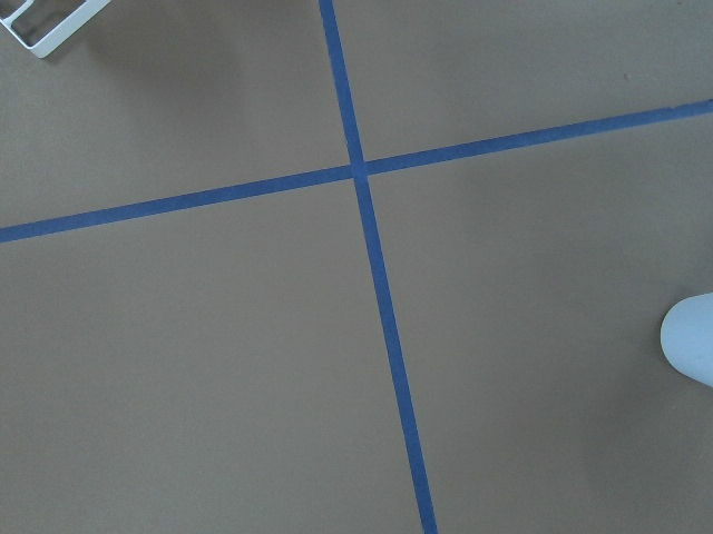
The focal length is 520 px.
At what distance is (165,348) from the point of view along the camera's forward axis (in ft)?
1.169

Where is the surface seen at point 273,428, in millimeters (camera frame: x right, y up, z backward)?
(-58, -109, -357)

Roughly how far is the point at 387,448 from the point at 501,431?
0.081 m

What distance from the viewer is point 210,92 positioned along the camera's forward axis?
1.202 feet

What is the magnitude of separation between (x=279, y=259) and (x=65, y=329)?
153mm

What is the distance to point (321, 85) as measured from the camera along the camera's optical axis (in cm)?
36.9

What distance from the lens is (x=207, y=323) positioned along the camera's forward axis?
35.8cm

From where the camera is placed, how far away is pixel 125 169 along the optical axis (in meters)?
0.362

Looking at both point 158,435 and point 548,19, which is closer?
point 158,435

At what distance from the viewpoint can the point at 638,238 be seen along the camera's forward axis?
37.2 cm

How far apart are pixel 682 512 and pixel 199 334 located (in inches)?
14.25

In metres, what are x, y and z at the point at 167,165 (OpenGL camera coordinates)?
(-0.133, 0.074, -0.363)

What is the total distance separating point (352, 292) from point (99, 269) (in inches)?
6.90

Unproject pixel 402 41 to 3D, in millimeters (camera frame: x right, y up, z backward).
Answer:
(33, 165, -373)

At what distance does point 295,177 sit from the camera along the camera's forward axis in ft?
1.199

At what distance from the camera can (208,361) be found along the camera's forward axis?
35.7cm

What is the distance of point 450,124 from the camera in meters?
0.371

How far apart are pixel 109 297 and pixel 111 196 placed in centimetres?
7.0

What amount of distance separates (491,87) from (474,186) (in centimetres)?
7.4

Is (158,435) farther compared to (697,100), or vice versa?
(697,100)
